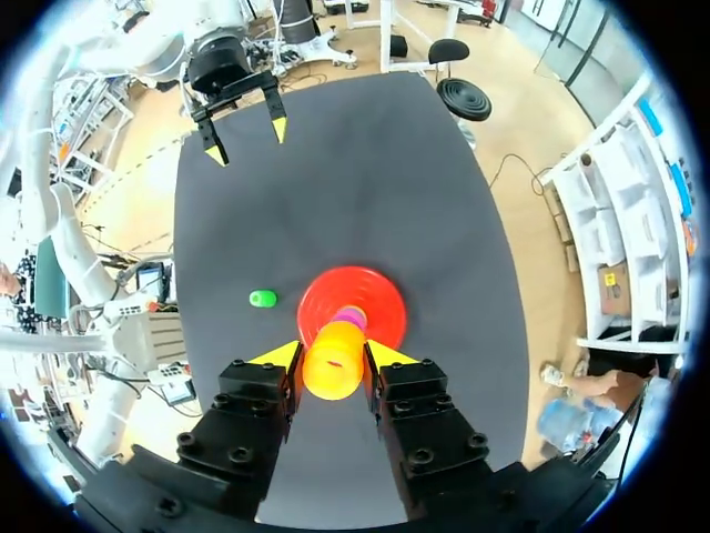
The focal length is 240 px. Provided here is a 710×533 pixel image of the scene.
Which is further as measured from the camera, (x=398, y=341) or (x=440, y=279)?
(x=440, y=279)

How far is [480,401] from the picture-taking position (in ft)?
1.024

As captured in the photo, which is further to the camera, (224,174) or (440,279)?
(224,174)

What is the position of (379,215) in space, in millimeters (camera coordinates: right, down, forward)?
(65, -75, 395)

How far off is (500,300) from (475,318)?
61 millimetres

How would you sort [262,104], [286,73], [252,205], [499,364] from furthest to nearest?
[286,73] > [262,104] > [252,205] > [499,364]

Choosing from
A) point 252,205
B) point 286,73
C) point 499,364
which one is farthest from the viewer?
point 286,73

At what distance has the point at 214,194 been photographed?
44.7cm

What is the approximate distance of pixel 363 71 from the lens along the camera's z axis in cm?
141.2

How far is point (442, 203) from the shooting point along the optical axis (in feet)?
1.262

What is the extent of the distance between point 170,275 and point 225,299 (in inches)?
28.99

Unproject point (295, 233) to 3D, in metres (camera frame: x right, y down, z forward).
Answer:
(-0.081, -0.046, 0.408)

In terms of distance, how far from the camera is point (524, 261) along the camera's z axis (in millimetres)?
1029

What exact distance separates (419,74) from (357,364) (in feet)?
2.141

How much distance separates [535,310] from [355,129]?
132.3cm

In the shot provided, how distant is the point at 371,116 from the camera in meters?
0.432

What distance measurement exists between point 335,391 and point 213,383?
43.7cm

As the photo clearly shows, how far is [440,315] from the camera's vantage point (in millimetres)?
354

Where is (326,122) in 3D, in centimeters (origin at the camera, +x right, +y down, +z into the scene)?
(-3.2, -29.3, 44.2)

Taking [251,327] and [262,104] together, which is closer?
[251,327]

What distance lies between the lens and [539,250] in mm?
1016

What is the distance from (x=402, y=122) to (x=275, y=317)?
0.456 m

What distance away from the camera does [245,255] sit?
1.354 ft
